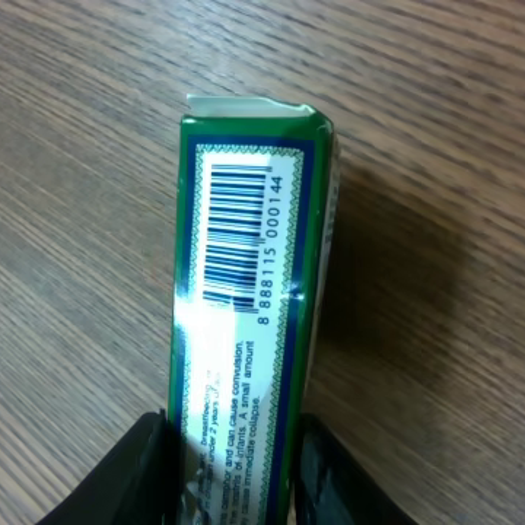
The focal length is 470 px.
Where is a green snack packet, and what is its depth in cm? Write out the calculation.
Pixel: (258, 146)
Endpoints: (174, 308), (317, 315)
Span in pixels = √((317 − 174)² + (315 − 308)²) = 143 px
Physical span ≈ 2.4 cm
Depth = focal length × physical span / span in pixels = 470 × 2.4 / 143 = 7.9 cm
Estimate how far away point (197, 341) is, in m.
0.080
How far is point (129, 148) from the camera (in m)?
0.139
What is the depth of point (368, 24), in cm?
10.8
